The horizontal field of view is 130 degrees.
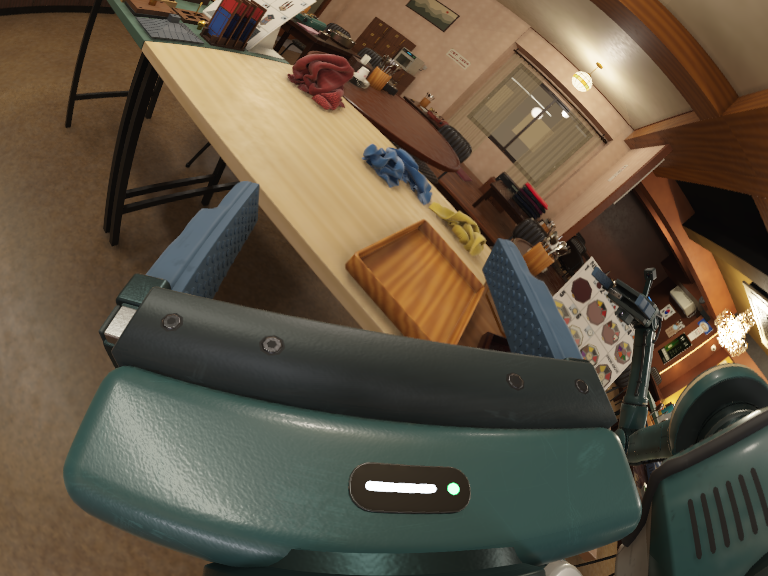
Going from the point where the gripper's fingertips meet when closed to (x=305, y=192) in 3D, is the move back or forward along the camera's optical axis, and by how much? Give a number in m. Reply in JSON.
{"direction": "forward", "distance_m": 0.452}

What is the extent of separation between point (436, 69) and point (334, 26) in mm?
2142

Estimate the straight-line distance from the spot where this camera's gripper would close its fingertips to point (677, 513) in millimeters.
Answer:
313

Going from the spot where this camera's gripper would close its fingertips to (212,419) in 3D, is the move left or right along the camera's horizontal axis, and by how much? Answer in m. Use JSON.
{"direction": "left", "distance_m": 0.024}

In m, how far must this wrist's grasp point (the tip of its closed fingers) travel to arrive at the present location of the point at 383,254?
0.488

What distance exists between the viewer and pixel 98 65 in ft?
4.577

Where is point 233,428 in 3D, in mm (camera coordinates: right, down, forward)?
(-23, 21, 44)

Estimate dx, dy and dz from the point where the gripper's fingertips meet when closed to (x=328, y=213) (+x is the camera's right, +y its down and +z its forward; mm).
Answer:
(-100, -110, 459)

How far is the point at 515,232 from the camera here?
2.349 meters

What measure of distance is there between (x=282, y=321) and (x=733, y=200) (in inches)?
161.54

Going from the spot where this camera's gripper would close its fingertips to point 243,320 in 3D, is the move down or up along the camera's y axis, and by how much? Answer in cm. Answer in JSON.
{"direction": "down", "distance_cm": 3.4}

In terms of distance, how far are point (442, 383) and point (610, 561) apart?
354.7cm

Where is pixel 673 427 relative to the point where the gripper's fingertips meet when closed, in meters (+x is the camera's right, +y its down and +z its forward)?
(0.406, 0.222, 0.169)

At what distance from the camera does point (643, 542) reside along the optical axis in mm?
180

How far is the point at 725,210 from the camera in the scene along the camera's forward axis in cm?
229.7

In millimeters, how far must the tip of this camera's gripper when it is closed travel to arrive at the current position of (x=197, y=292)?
86

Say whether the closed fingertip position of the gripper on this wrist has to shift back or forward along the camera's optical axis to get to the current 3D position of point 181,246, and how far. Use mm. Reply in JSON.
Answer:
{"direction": "back", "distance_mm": 60}

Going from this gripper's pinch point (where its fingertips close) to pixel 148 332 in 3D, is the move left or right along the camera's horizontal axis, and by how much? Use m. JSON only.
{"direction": "left", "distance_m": 0.042}

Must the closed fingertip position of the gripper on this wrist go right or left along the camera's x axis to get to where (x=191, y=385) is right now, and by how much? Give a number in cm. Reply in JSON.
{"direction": "left", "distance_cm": 3.0}

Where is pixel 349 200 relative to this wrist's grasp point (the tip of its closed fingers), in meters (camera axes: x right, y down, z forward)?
(-0.070, -0.156, 0.539)
